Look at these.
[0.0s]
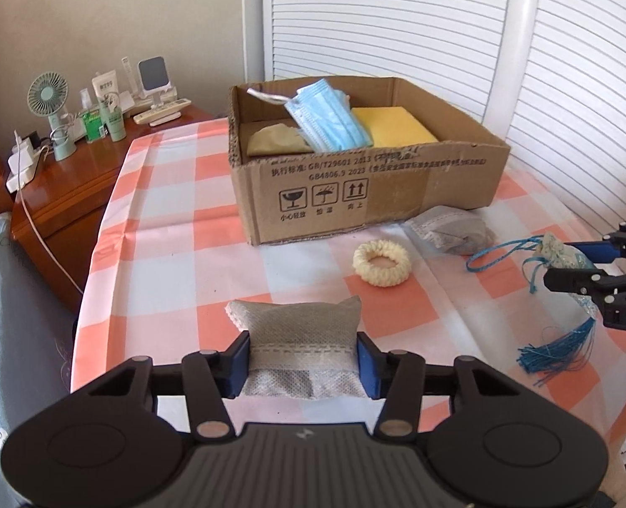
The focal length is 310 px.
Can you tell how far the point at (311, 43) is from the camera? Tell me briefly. Somewhere near 704 millimeters.
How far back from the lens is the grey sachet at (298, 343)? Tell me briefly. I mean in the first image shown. The camera is 128 millimeters from the grey sachet at (298, 343).
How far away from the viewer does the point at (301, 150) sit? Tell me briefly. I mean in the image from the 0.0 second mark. The camera is 311 millimeters from the point at (301, 150).
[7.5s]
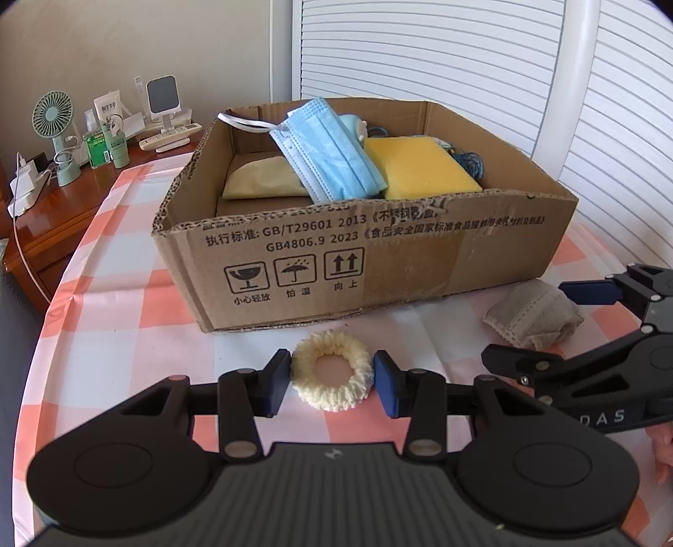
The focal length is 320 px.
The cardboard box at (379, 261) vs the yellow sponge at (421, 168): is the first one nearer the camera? yes
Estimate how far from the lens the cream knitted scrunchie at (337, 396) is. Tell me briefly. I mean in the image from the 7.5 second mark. That's 139 millimeters.
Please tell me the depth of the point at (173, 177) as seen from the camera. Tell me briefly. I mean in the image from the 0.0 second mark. Estimated at 318 millimeters.
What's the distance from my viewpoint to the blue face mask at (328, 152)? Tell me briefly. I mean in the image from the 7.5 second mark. Depth: 202 millimeters.
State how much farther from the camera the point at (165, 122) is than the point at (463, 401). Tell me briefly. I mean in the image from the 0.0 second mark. By about 515 millimeters.
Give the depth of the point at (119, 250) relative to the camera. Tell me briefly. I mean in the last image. About 222 millimeters from the camera.
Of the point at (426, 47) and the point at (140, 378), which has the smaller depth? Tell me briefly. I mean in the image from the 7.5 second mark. The point at (140, 378) is nearer.
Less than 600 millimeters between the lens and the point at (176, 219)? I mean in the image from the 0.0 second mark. yes
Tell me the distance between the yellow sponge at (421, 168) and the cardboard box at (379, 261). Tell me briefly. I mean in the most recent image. Just about 112 millimeters.
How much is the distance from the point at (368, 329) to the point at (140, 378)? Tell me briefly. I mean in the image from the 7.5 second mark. It's about 137 millimeters.
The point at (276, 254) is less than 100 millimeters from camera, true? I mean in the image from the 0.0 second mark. no
